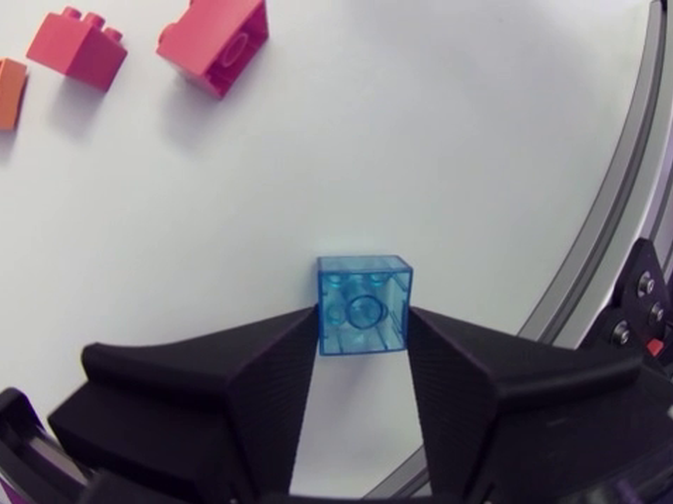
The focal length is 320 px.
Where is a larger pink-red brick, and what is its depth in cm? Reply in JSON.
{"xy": [213, 40], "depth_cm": 7.2}
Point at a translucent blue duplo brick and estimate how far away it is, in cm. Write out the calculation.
Location: (363, 304)
Endpoints: (317, 305), (409, 305)
Apparent span = 409 − 317 = 92 px
True span ≈ 3.1 cm
Distance from the camera = focal length × true span ÷ apparent span = 320 × 3.1 ÷ 92 = 10.8 cm
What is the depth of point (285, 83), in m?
0.108
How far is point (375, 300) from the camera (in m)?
0.106
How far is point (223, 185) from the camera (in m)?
0.109
